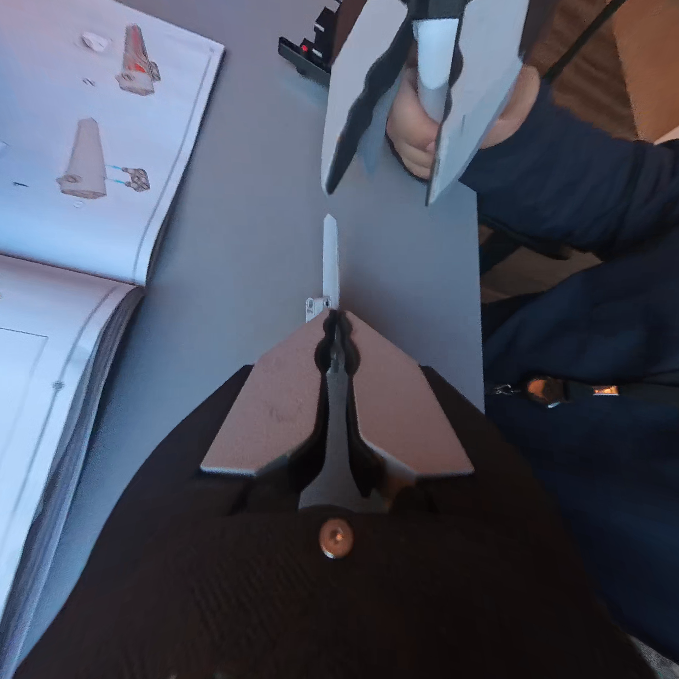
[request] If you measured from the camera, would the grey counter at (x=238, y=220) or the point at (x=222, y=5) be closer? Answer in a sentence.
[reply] Checking the grey counter at (x=238, y=220) against the point at (x=222, y=5), the one with less depth is the grey counter at (x=238, y=220).
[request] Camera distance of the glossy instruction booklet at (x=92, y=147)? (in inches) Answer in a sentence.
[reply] In camera coordinates, the glossy instruction booklet at (x=92, y=147) has a depth of 6.2 in.
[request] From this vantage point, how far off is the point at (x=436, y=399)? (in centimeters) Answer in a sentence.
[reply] Measured from the camera, the point at (x=436, y=399) is 8.3 cm away.
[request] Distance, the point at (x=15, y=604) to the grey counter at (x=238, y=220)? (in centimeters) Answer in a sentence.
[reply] As the crow flies, the point at (x=15, y=604) to the grey counter at (x=238, y=220) is 19.4 cm.
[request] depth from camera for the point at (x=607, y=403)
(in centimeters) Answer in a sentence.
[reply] The camera is separated from the point at (x=607, y=403) by 22.5 cm.
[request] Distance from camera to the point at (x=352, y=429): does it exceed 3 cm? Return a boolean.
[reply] True
